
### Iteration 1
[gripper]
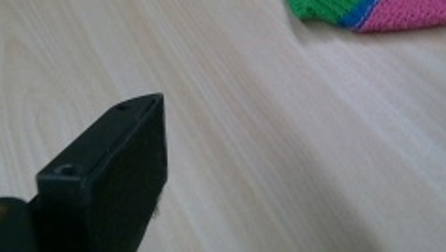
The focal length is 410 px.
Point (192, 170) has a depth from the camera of 18 centimetres.
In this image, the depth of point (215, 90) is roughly 19 centimetres.
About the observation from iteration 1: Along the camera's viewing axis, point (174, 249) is 17 centimetres out.
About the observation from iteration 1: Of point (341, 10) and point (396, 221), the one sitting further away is point (341, 10).

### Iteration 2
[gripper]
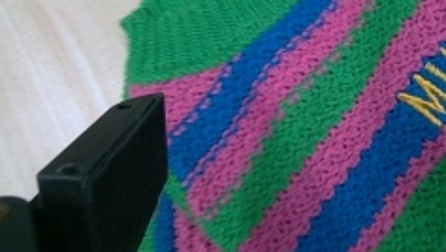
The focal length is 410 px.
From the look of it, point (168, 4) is 16 centimetres from the camera.
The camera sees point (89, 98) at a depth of 17 centimetres.

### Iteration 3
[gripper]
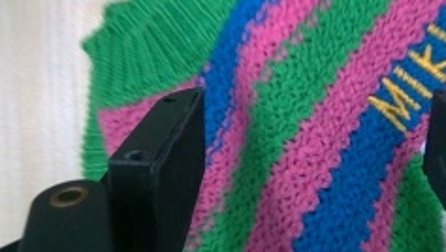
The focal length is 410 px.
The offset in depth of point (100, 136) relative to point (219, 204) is 3 centimetres.
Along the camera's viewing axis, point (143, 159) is 7 centimetres out.
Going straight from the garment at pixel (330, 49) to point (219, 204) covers 6 centimetres.

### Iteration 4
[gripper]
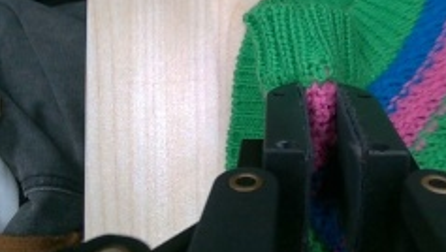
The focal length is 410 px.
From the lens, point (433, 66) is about 12 centimetres away.

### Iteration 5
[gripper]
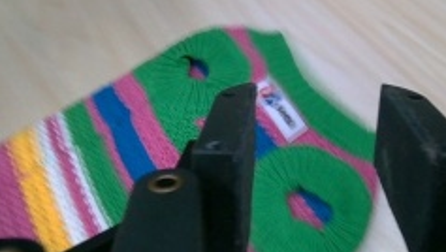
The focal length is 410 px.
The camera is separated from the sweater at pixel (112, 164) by 23 centimetres.
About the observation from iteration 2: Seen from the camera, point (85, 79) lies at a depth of 17 centimetres.
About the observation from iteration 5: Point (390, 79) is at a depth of 24 centimetres.

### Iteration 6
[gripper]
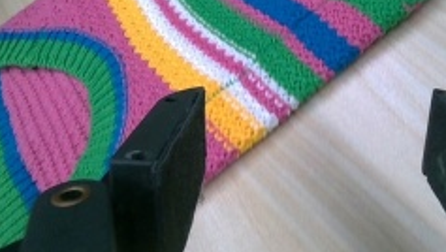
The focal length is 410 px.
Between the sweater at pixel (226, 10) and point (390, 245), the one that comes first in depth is point (390, 245).
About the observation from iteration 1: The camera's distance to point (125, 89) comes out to 20 centimetres.
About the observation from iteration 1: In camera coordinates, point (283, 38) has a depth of 19 centimetres.
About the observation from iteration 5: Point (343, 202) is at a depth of 20 centimetres.
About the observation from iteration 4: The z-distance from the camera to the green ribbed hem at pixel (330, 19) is 12 centimetres.
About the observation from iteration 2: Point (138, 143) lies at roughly 8 centimetres from the camera.
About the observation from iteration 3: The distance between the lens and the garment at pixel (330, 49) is 12 centimetres.
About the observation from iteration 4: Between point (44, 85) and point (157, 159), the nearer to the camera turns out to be point (157, 159).
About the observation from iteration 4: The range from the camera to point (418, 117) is 12 centimetres.
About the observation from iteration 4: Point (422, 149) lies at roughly 11 centimetres from the camera.
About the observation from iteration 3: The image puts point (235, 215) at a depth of 12 centimetres.
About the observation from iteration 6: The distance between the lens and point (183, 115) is 9 centimetres.
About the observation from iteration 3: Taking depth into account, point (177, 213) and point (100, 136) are 8 centimetres apart.
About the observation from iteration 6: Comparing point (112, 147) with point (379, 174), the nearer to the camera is point (379, 174).
